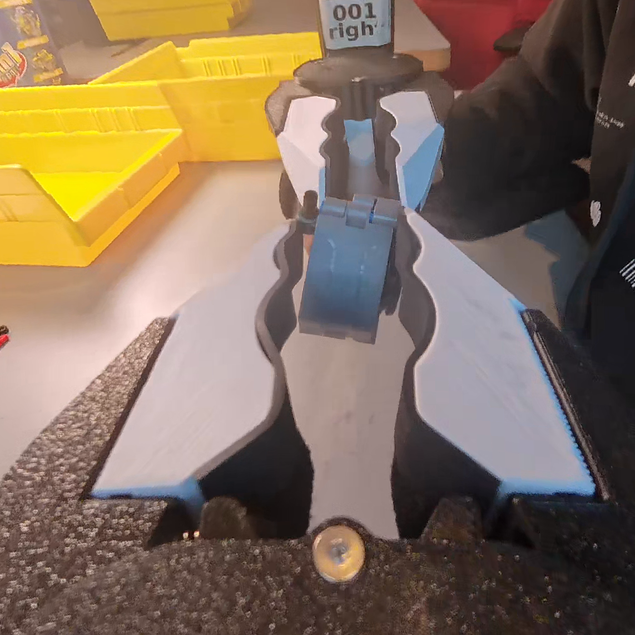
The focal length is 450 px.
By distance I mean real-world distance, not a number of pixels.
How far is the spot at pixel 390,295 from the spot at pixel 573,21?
I get 317 mm.
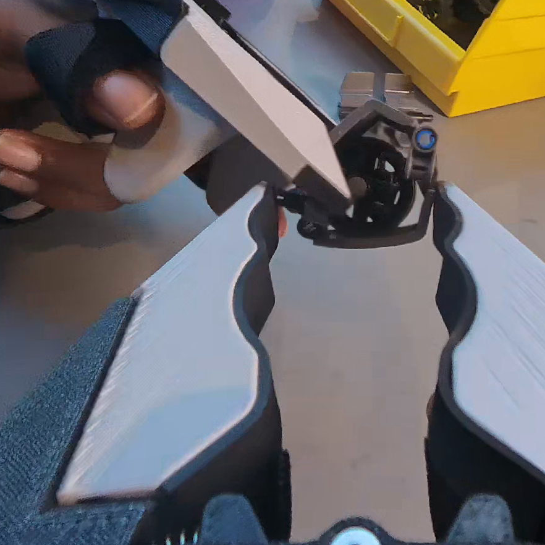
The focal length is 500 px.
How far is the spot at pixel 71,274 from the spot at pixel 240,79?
I get 139 mm.
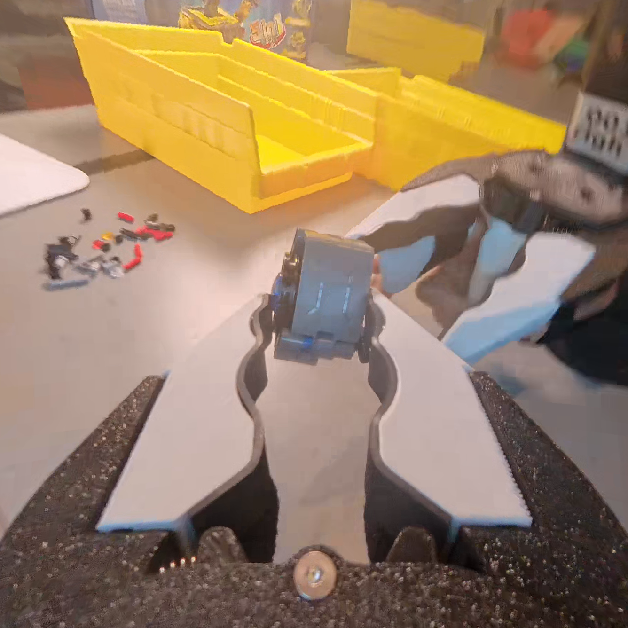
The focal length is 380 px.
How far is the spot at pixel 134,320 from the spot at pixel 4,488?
I get 119 mm.
